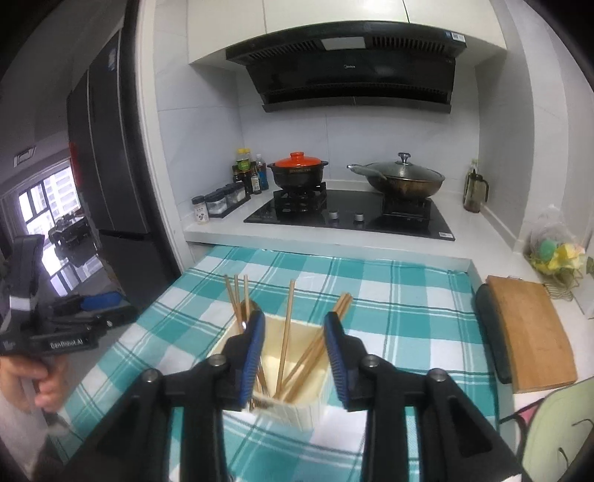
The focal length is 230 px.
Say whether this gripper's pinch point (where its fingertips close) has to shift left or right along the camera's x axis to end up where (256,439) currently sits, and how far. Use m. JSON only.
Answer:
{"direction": "left", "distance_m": 0.059}

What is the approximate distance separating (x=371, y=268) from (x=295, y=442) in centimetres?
48.2

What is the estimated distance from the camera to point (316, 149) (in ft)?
3.51

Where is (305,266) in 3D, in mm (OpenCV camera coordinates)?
(35, 30, 656)

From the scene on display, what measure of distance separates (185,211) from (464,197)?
1281 millimetres

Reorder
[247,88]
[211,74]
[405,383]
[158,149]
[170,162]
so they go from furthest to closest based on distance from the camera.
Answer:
[247,88] → [211,74] → [170,162] → [158,149] → [405,383]

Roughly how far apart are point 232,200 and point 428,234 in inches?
32.06

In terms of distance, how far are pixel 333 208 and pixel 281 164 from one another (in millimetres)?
269

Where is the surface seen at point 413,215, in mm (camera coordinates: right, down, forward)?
(433, -149, 734)

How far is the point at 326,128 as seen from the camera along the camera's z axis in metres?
0.99

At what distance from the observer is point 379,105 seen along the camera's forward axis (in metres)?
0.81

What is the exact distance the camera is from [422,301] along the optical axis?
483 millimetres

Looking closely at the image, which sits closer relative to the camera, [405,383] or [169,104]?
[405,383]

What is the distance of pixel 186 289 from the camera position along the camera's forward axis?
616mm

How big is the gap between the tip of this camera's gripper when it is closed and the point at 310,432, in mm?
280

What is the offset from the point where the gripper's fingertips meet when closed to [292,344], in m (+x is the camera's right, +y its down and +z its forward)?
(-0.002, 0.105, 0.217)

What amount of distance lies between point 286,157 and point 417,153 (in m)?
0.68

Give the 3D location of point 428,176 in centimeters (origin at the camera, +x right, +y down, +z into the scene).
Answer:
(46.5, -27.5, 64.9)

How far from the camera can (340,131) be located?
0.98 m

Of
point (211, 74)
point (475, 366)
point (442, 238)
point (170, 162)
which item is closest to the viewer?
point (475, 366)

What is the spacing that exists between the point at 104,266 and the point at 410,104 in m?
2.48

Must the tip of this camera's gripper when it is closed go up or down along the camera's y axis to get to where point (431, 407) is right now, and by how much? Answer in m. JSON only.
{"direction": "down", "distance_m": 0.018}

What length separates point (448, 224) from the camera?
697 millimetres

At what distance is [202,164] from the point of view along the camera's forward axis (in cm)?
90.3

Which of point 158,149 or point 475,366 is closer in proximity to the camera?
point 475,366

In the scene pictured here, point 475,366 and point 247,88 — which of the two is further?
point 247,88

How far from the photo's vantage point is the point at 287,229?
2.484 ft
